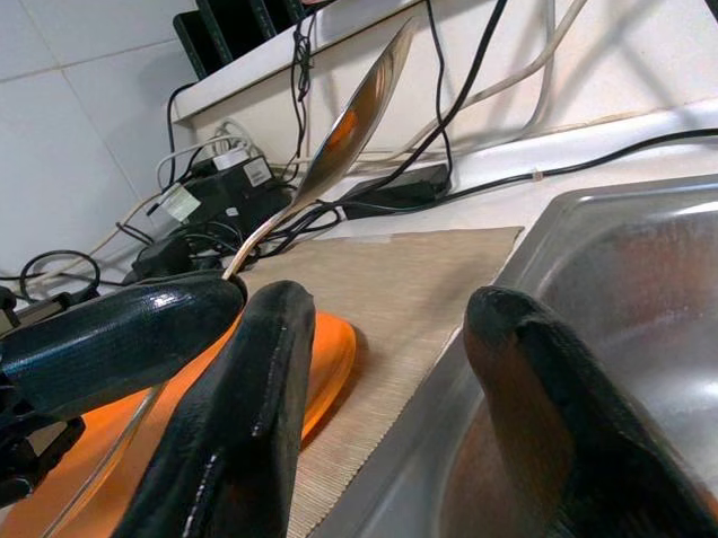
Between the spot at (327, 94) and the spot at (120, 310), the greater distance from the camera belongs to the spot at (327, 94).
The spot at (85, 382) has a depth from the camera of thirteen centimetres.
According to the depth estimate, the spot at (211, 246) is sixty-three centimetres from the camera.
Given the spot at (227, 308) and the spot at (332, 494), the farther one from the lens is the spot at (332, 494).
